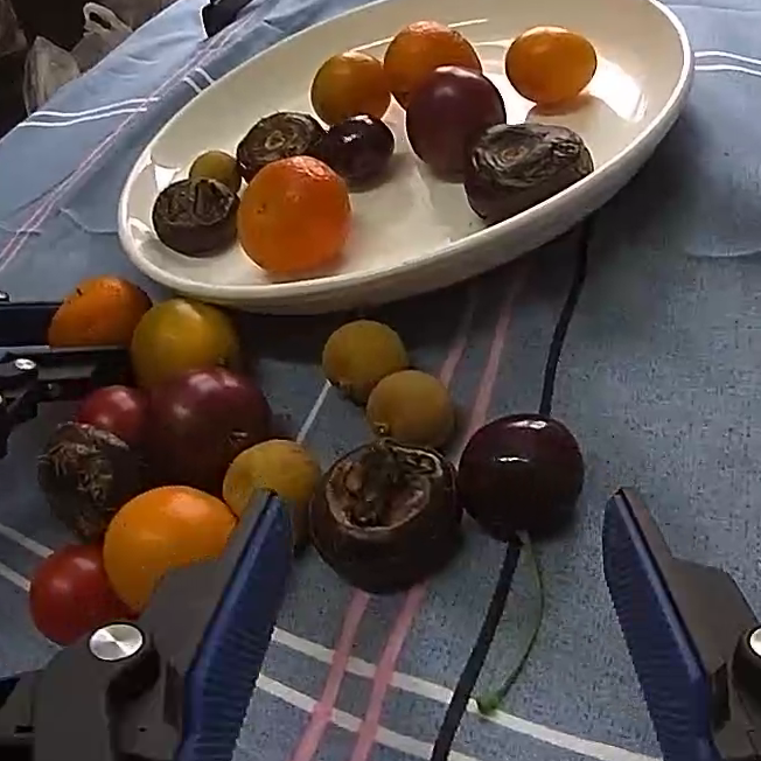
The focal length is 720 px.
Question: Suppose a toy car drives from the dark cherry located at (519, 467) straight to the photo's left side. Does it have to cross the middle of the photo?
Answer: Yes

Question: Where would you grab the dark cherry located at (519, 467), its right or left side, to pull it in toward the middle of the image?
Answer: Left

